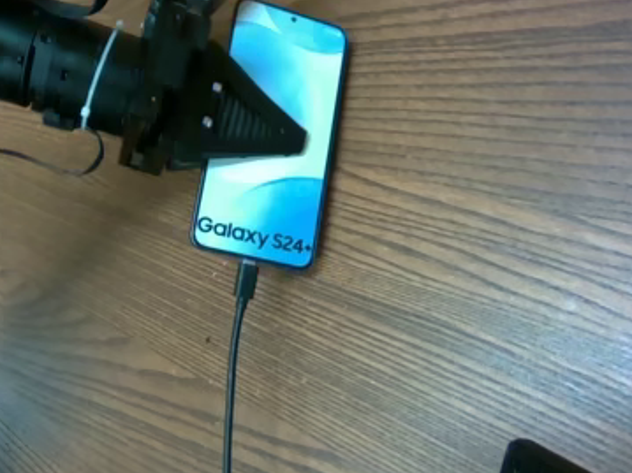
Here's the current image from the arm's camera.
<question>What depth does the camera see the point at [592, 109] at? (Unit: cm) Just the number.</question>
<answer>31.4</answer>
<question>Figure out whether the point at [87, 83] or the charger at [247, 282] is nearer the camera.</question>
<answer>point at [87, 83]</answer>
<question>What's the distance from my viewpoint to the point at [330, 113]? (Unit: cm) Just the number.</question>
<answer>36.1</answer>
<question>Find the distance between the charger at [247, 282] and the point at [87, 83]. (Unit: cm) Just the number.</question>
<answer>14.6</answer>
